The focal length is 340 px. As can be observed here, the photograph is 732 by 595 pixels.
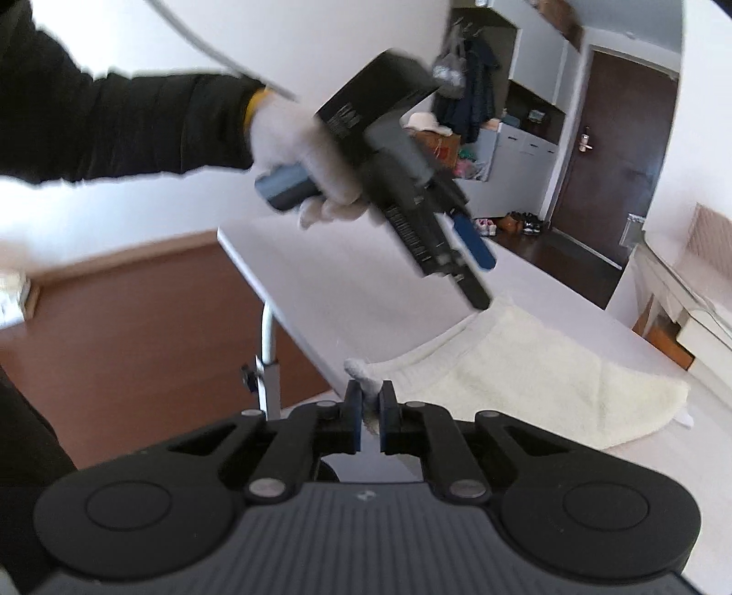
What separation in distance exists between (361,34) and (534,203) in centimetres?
233.6

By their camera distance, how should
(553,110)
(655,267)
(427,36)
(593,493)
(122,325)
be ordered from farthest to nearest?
(553,110) > (427,36) > (122,325) > (655,267) > (593,493)

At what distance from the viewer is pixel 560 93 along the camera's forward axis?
2.264 m

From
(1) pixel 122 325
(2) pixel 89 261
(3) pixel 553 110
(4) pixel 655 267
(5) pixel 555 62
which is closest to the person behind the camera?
(4) pixel 655 267

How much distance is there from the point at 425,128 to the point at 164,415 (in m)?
2.050

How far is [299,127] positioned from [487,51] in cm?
255.7

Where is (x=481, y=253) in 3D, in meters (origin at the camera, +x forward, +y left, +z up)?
(0.269, -0.095, 0.046)

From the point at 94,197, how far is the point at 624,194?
4077 mm

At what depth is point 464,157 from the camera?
218.2 cm

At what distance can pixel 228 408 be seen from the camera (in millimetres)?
1002

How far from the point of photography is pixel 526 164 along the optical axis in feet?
8.319

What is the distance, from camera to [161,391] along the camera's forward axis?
0.993m

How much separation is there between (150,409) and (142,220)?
3.561ft

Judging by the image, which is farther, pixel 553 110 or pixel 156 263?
pixel 553 110

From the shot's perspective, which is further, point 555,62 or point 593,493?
point 555,62

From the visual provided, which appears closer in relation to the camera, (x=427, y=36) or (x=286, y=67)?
(x=286, y=67)

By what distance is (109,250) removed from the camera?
4.688 feet

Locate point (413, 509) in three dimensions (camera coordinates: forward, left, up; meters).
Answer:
(0.050, -0.008, -0.034)

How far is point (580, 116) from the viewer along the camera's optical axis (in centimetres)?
252.5

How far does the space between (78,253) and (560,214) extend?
4.074 metres

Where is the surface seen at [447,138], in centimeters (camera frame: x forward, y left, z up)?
(193.1, -51.2, 108.7)

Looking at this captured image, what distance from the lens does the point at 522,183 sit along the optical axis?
266.3 cm

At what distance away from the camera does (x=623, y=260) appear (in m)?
2.581
